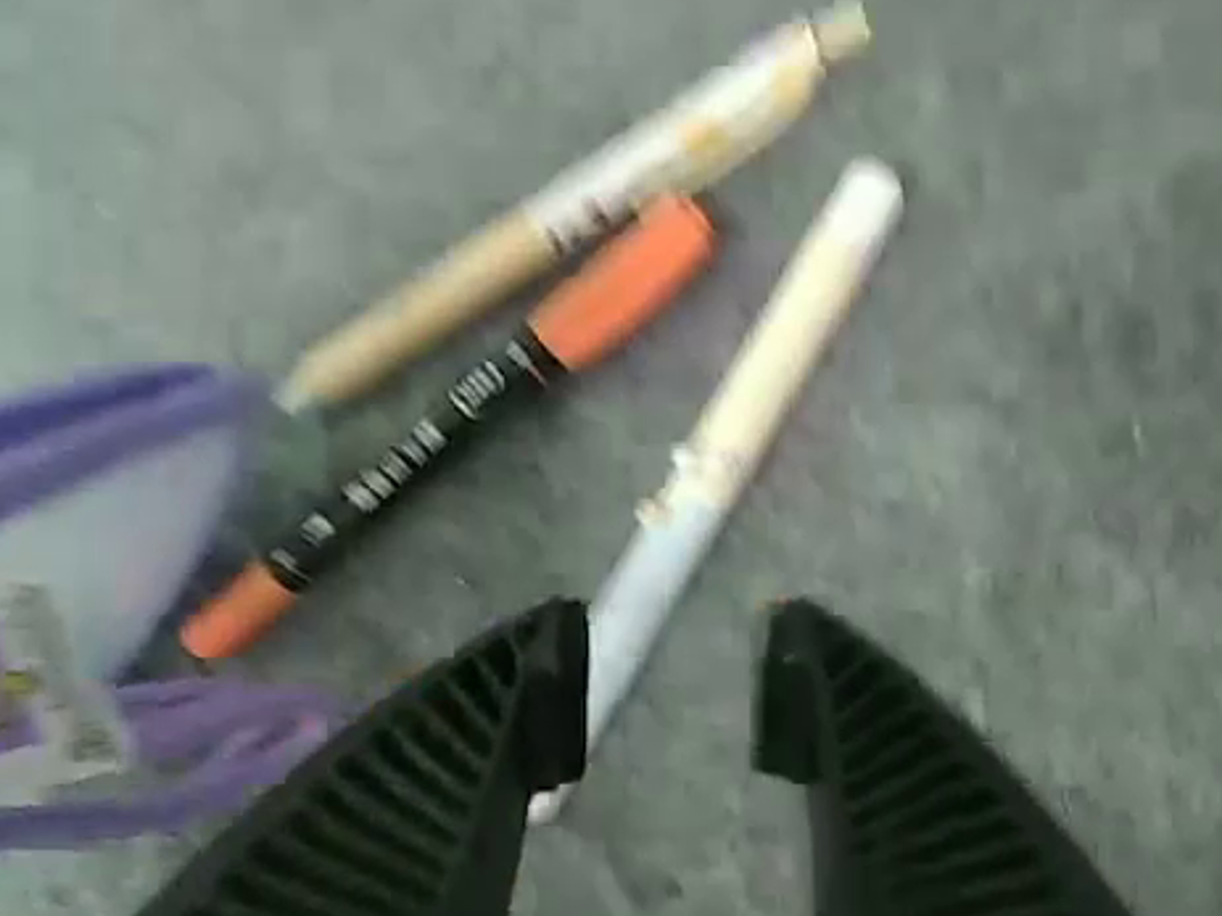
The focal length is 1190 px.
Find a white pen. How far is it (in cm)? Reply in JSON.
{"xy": [745, 407], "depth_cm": 23.5}
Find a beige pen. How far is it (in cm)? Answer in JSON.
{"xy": [587, 196], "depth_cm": 24.9}
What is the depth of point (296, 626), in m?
0.27
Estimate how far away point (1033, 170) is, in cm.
22.5
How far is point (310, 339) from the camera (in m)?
0.27
